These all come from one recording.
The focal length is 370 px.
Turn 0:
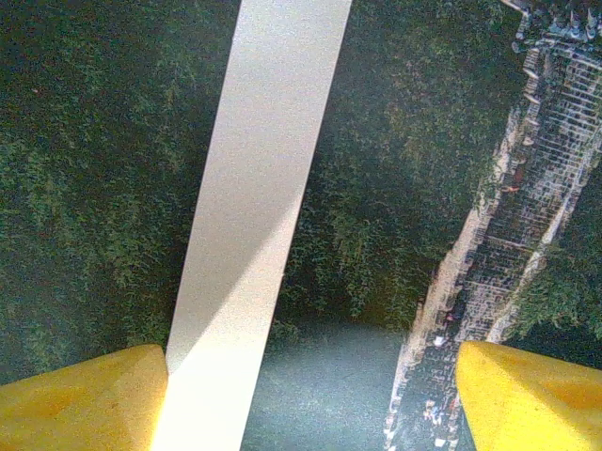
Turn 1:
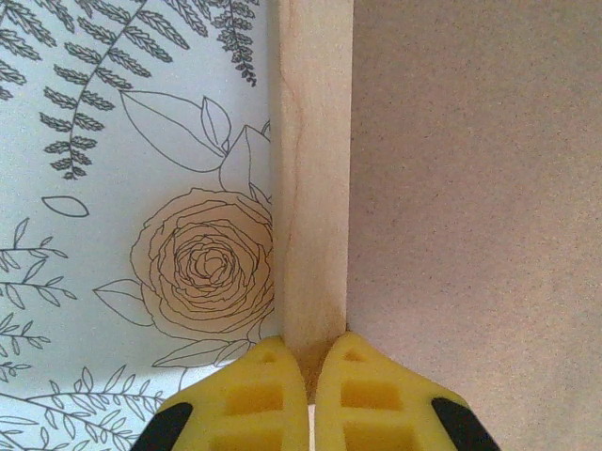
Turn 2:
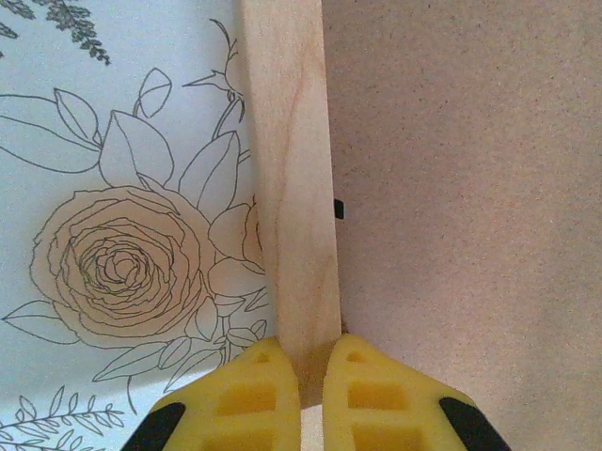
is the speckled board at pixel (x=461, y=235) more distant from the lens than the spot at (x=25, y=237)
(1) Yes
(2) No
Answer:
1
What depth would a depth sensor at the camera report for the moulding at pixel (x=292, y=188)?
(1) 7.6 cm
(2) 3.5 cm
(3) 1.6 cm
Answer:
1
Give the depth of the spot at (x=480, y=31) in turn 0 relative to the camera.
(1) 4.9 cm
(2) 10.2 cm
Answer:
2
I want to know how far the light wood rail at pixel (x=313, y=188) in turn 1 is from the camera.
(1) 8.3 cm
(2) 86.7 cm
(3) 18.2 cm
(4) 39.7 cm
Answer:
1
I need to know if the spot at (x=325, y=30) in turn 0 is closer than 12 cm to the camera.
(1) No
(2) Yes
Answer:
2
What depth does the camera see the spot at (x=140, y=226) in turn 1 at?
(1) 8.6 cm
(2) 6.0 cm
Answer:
1
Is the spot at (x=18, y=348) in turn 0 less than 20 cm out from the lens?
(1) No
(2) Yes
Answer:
2
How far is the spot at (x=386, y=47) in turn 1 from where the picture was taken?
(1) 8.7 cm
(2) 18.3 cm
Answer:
1
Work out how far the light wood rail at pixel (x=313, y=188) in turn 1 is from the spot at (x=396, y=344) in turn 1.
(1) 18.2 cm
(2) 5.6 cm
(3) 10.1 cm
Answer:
2
